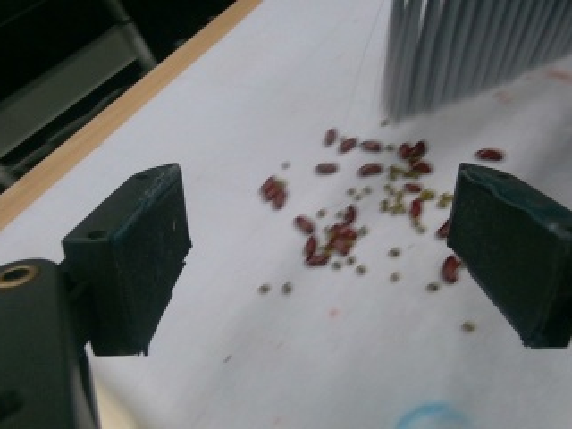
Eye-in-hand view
the spot at pixel x=281, y=127 further than 630 mm from cam
Return a boolean.
False

quick q: the spot at pixel x=494, y=251 under 180 mm from the cam? Return a boolean.
True

distance the spot at pixel x=274, y=236 and the spot at pixel x=270, y=172
Measure in mm.
64

Determine whether the spot at pixel x=270, y=172 or the spot at pixel x=127, y=311 is closer to the camera.
spot at pixel x=127, y=311

please estimate depth for the spot at pixel x=556, y=199
Measure in mm.
218

